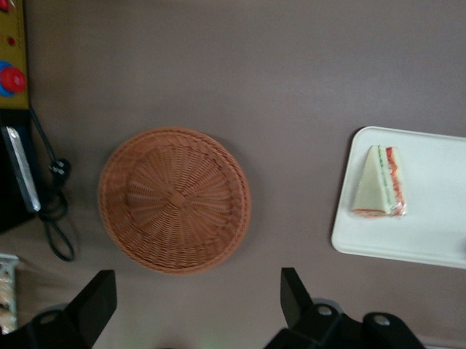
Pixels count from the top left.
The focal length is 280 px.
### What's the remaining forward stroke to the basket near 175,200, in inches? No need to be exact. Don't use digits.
Sixteen inches.

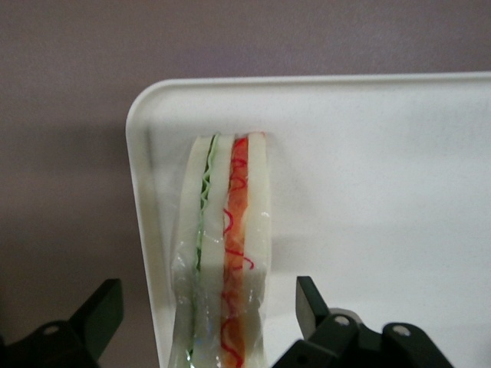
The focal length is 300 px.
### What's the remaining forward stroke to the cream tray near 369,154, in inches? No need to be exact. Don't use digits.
Two inches.

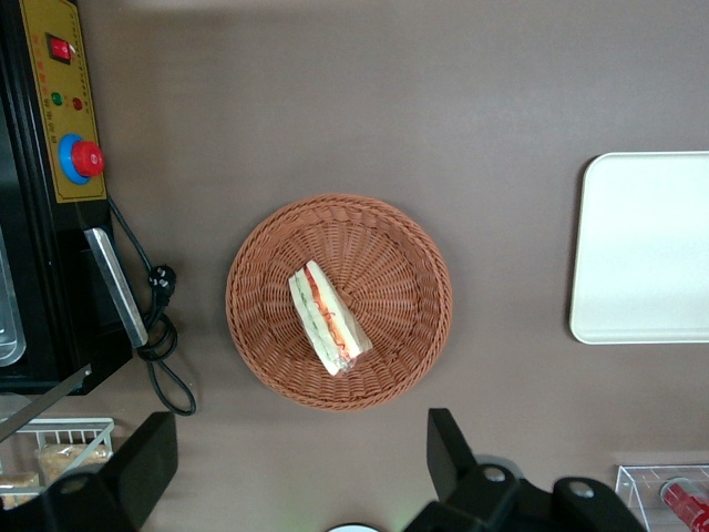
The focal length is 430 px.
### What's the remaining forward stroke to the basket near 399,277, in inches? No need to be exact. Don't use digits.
Seventeen inches.

